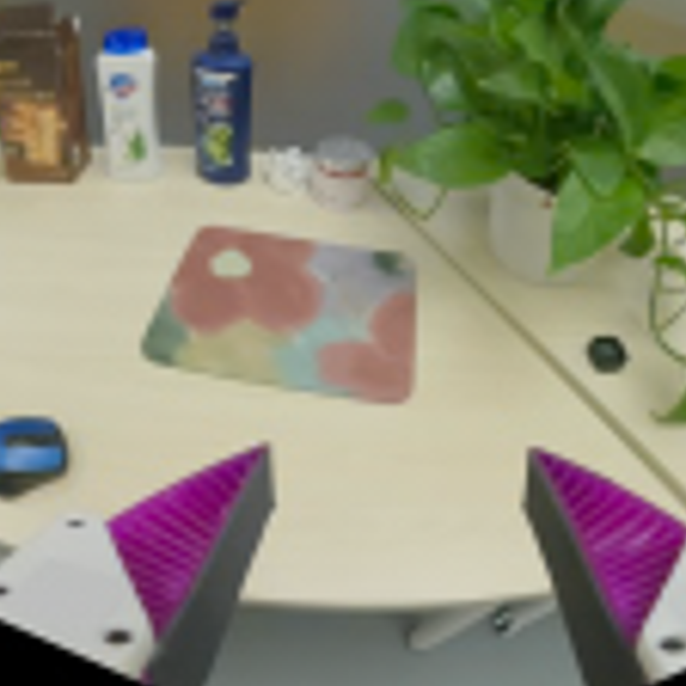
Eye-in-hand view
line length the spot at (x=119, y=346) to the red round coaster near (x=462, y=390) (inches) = Can't see any red round coaster
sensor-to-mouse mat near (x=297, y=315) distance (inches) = 21.1
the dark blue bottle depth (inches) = 22.2
